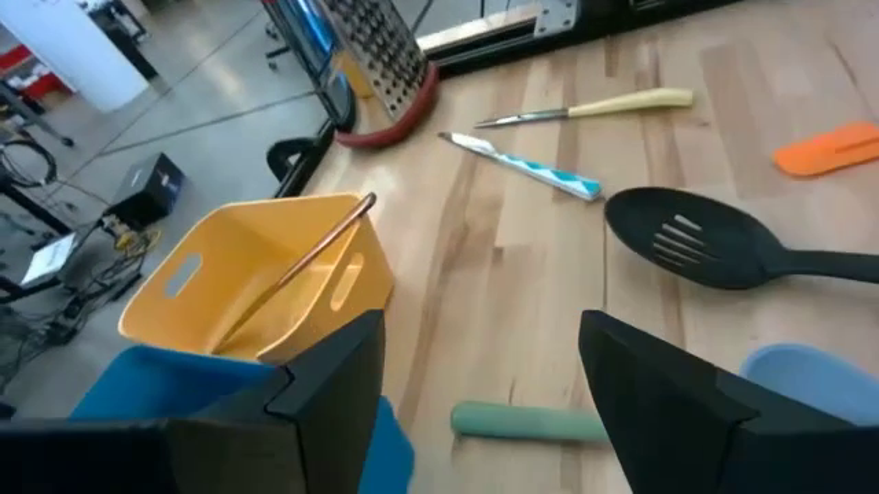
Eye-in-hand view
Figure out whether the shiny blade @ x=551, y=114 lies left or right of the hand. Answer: right
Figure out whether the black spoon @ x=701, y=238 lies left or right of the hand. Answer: right
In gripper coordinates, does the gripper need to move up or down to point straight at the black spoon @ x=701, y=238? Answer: down
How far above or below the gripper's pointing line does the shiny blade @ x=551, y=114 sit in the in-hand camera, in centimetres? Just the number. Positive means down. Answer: -3.2
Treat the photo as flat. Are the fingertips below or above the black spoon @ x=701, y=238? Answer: below
